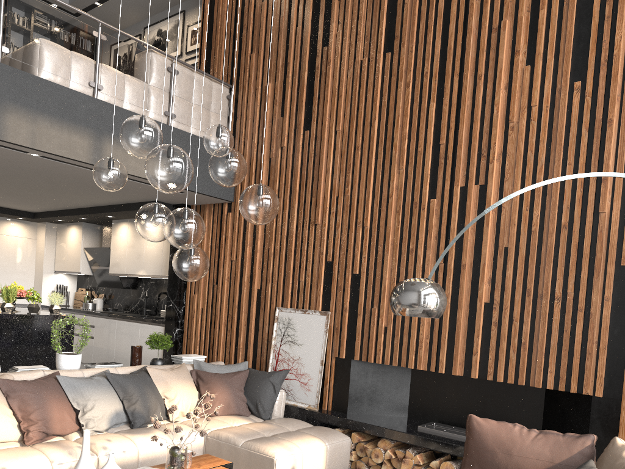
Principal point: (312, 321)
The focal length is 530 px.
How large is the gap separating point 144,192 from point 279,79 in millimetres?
1972

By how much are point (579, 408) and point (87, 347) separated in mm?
6744

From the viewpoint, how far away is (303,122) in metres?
5.67

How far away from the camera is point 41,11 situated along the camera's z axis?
4535 millimetres

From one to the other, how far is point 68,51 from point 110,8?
4.21 metres

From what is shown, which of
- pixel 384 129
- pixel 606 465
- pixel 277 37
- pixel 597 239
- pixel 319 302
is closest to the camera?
pixel 606 465

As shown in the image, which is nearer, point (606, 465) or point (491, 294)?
point (606, 465)

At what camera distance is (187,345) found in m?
6.80

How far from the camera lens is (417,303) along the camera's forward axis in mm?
2890

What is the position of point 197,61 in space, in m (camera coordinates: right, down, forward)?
(-1.62, -3.66, 7.51)

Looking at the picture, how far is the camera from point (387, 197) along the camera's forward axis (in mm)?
5025

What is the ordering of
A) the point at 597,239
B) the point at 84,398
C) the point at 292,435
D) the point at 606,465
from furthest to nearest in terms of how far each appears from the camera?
the point at 292,435
the point at 84,398
the point at 597,239
the point at 606,465

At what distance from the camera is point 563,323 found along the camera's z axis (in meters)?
4.06

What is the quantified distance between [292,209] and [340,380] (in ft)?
6.22

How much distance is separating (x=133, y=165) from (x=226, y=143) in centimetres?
280

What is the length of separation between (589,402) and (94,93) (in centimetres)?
500

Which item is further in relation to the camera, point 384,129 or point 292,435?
point 384,129

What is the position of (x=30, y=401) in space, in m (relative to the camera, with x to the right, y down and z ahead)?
(-2.04, 0.58, 3.88)

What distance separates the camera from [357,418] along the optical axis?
5.13m

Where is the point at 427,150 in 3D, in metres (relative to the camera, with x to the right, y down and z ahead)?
(1.02, -1.52, 4.75)

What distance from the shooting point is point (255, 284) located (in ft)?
19.8

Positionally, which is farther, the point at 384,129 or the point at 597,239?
the point at 384,129

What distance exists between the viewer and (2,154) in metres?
4.81
